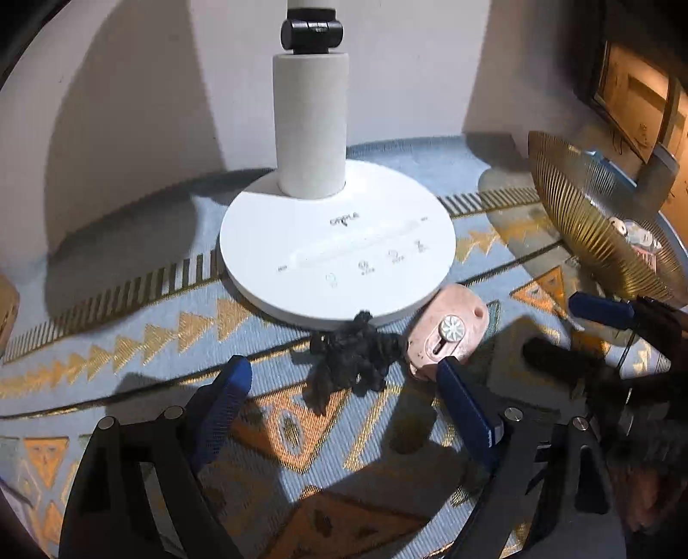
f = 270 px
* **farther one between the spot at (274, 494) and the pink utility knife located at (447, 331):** pink utility knife located at (447, 331)
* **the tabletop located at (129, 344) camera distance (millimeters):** 121
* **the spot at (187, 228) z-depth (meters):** 0.180
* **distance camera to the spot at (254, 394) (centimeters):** 11.4
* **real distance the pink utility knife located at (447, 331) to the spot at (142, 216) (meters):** 0.255
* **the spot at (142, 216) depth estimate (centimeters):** 18.3
